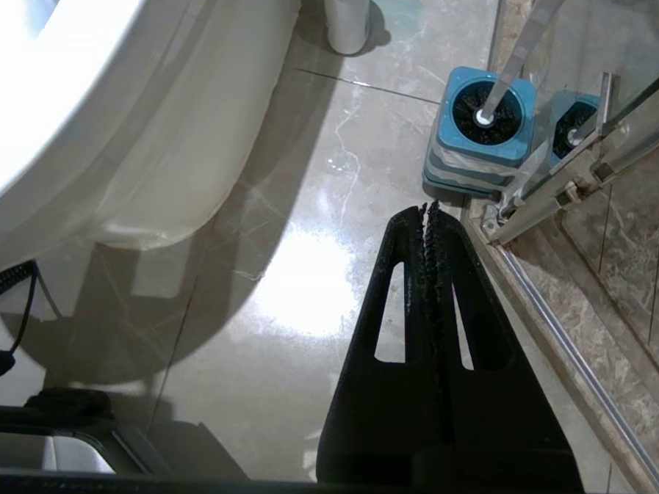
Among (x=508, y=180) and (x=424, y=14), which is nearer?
(x=508, y=180)

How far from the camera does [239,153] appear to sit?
664mm

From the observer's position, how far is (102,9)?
288 mm

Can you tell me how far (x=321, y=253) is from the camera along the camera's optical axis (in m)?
0.665

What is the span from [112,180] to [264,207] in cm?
32.0

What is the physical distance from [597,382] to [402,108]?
1.516 feet

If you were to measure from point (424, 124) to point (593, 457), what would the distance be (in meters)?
0.517

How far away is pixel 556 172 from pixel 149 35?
337 mm

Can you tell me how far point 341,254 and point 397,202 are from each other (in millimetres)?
110

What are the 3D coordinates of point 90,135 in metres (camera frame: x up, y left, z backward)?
(0.068, 0.144, -0.300)

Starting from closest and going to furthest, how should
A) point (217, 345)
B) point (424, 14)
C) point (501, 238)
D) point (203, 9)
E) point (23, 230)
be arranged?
point (23, 230) → point (203, 9) → point (501, 238) → point (217, 345) → point (424, 14)

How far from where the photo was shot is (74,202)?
33.2 centimetres

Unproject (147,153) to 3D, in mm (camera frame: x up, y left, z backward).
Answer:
(77, 148, -401)

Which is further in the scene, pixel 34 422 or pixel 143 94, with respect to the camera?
pixel 34 422

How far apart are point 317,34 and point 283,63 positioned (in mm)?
72

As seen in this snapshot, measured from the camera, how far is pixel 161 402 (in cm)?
64.0

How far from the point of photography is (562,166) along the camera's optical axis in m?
0.392

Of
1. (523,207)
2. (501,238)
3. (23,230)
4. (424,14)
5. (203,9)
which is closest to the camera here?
(23,230)

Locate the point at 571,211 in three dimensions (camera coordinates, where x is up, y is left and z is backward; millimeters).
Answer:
(51, -341, -636)

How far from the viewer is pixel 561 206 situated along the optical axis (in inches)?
15.91

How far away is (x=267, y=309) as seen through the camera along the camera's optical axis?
25.81 inches

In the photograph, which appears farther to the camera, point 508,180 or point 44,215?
point 508,180

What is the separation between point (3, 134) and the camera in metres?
0.274
